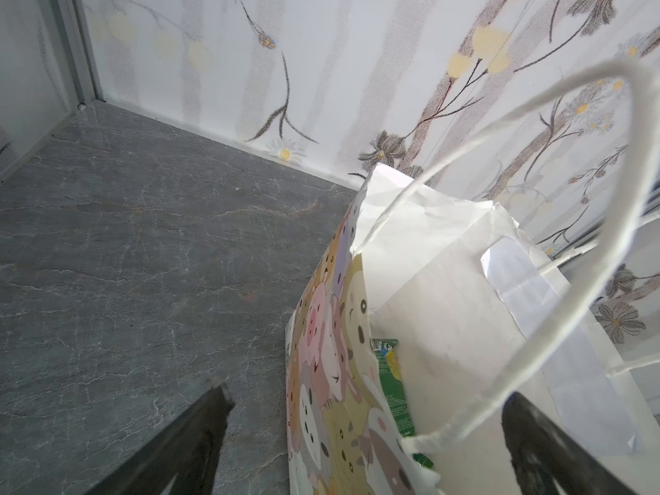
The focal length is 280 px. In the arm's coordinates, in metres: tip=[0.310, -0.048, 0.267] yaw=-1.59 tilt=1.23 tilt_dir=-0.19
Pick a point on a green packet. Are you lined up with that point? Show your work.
Green packet: pixel (384, 346)
Spot straight below the gripper: (243, 472)
Offset right in the image ≈ 0.127 m
Offset up in the image ≈ 0.114 m
Image right, in the arm's axes = (cos(yaw), sin(yaw)) = (cos(-1.59), sin(-1.59)) = (-0.019, -1.000)
Image up, in the arm's axes = (-sin(yaw), cos(yaw)) = (1.000, -0.019)
Move = offset right × image right + offset up × image up = 0.127 × (-0.019, -1.000) + 0.114 × (1.000, -0.019) = (0.112, -0.129) m
Goal = tip + move = (0.310, -0.048) + (0.112, -0.129) = (0.422, -0.177) m
Length of the move = √(0.112² + (-0.129)²) = 0.171 m
Lined up (within 0.02 m)? 0.171 ≥ 0.02, so no
